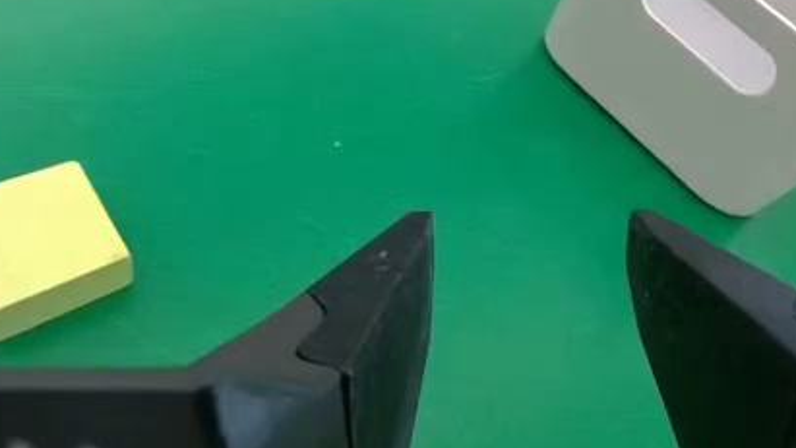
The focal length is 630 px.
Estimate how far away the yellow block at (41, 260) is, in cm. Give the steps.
Actual size ~ 3.3 cm
Edges: (6, 180), (65, 313)
Size in the image = sqrt((65 - 6)**2 + (313 - 180)**2) = 145 px
Depth = focal length * actual size / size in the image = 630 * 3.3 / 145 = 14.3 cm
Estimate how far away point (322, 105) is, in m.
0.221
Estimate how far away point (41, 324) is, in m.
0.144
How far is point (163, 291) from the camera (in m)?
0.159
